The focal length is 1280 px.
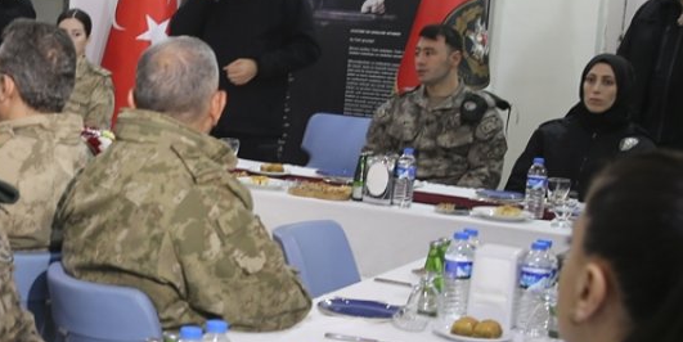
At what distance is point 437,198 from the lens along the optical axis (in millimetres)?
5188

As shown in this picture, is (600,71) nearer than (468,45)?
Yes

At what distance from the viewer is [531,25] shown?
7.48 m

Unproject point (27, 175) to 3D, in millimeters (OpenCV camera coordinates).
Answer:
(-847, 16, 3387)

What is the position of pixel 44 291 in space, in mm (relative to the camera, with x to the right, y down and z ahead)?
(-766, 314, 3255)

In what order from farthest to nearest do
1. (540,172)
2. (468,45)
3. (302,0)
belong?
(468,45) > (302,0) > (540,172)

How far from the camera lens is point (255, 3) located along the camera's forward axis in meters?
6.04

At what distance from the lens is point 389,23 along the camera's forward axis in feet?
25.3

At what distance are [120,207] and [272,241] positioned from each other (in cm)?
37

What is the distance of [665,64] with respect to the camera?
6545mm

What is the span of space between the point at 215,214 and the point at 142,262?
21 centimetres

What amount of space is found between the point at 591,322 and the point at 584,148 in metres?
4.06

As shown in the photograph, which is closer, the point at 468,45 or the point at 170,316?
the point at 170,316

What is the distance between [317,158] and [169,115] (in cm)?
322

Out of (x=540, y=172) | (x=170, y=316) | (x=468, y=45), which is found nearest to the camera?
(x=170, y=316)

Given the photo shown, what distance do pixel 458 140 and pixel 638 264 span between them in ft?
14.1

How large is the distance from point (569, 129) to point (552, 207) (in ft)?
2.02

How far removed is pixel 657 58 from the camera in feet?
21.5

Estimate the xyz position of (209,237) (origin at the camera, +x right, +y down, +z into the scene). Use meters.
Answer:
(-0.30, 0.15, 2.93)

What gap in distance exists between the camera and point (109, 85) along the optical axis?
663cm

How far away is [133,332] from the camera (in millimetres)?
2848

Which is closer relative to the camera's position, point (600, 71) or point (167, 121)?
point (167, 121)

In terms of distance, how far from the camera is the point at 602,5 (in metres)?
7.32
